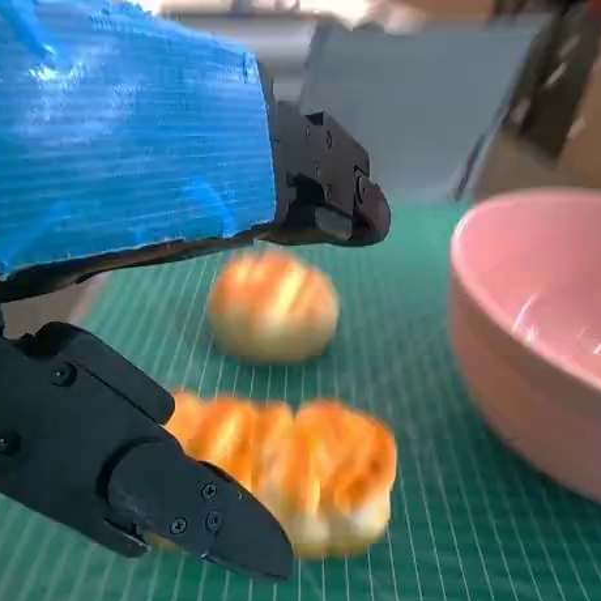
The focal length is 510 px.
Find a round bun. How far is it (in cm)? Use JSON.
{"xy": [273, 305], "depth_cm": 28.8}
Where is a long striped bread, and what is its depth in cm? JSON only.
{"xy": [299, 468], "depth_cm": 19.8}
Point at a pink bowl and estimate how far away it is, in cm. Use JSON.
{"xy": [589, 342], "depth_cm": 30.8}
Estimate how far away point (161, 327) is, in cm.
32.9
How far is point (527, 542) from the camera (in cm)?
22.0
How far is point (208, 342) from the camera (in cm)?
31.8
